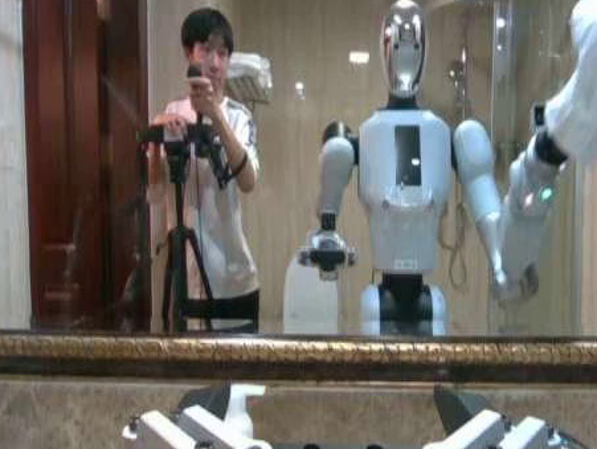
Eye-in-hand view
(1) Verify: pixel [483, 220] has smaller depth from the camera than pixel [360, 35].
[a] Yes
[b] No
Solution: [a] Yes
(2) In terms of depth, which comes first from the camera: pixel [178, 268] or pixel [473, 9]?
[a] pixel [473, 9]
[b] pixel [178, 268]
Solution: [b] pixel [178, 268]
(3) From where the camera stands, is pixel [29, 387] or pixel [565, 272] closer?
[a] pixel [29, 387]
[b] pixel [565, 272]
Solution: [a] pixel [29, 387]
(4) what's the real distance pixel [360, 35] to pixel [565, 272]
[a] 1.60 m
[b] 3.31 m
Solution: [a] 1.60 m
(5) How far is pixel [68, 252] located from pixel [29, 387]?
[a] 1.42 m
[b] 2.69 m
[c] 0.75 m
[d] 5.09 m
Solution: [a] 1.42 m
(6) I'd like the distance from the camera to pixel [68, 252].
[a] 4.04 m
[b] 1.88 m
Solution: [b] 1.88 m
